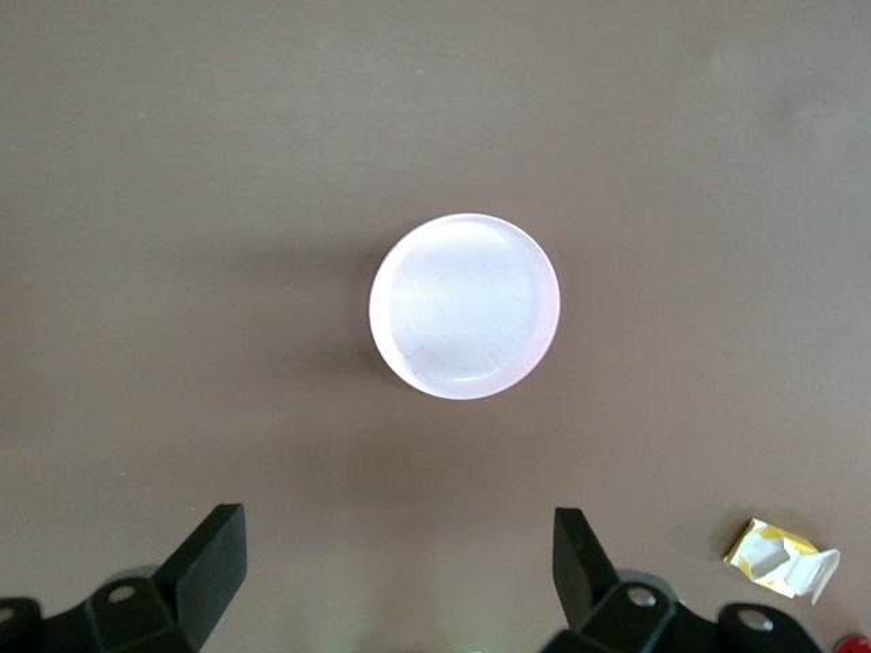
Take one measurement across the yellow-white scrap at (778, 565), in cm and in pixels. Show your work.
Real span ≈ 7.6 cm
Endpoints: (770, 589), (791, 533)
Apparent span = √((791 − 770)² + (589 − 533)²) = 60 px
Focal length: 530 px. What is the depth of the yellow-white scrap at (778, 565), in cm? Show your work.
Depth = focal length × real span ÷ apparent span = 530 × 7.6 ÷ 60 = 67.1 cm
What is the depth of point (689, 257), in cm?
54.0
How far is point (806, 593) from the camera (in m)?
0.667
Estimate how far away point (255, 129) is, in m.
0.459
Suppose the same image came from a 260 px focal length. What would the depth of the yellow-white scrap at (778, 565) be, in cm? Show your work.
Depth = focal length × real span ÷ apparent span = 260 × 7.6 ÷ 60 = 32.9 cm
